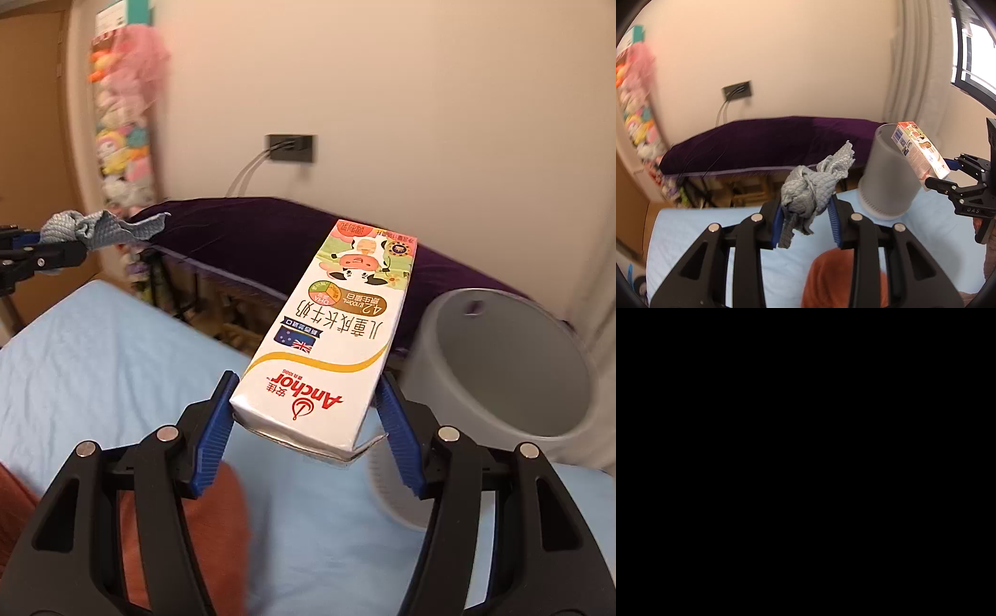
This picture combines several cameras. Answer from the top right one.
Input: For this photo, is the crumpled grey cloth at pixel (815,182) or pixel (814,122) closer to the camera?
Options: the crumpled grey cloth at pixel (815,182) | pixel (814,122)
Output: the crumpled grey cloth at pixel (815,182)
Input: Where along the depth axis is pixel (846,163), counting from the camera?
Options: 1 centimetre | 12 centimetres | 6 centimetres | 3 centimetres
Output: 12 centimetres
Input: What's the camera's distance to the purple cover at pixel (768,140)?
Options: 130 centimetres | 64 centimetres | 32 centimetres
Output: 64 centimetres
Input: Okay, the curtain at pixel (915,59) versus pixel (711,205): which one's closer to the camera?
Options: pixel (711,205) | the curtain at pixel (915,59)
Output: the curtain at pixel (915,59)
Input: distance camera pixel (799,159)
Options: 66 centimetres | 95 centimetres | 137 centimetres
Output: 66 centimetres
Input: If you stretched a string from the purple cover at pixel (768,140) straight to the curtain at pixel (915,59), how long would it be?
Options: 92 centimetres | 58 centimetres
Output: 92 centimetres
